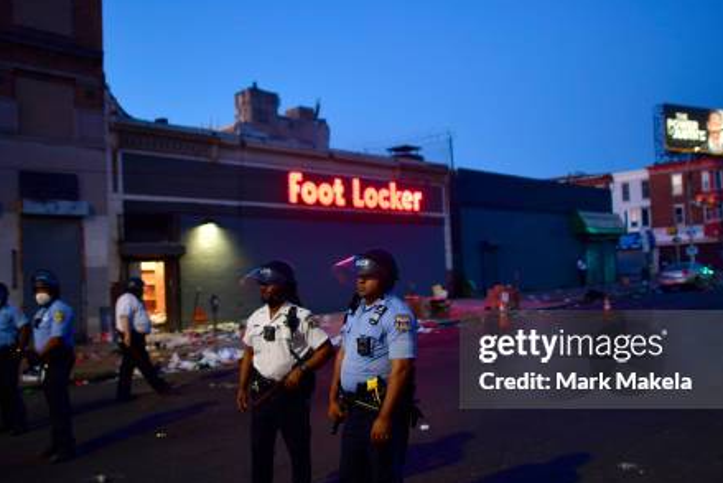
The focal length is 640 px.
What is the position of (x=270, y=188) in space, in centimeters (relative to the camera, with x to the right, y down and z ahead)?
(-319, -186, 2279)

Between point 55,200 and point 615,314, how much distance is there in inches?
576

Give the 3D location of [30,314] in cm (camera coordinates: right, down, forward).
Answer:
(-848, 186, 1658)

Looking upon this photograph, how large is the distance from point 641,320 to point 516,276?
81.7 ft

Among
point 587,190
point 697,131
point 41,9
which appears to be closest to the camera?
point 41,9

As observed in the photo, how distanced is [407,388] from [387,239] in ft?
75.5

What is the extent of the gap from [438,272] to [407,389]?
998 inches

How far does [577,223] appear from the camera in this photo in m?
37.6

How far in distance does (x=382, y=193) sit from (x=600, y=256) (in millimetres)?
19823

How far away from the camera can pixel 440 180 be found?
29.7m

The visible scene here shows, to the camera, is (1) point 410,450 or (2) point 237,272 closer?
(1) point 410,450

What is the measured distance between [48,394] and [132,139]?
46.2ft

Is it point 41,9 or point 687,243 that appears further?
point 687,243

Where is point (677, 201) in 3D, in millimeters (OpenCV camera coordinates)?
(29742, -3715, 60257)

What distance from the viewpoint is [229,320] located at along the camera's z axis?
838 inches

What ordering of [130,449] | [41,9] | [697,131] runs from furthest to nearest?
[697,131] > [41,9] > [130,449]

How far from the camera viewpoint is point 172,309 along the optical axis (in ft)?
65.0

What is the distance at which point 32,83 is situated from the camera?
17.3 metres

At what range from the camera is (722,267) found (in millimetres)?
58383

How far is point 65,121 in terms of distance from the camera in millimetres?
17861

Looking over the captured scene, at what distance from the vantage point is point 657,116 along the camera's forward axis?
181 feet

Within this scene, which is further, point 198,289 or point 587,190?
point 587,190

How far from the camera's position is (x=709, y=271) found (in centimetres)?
3539
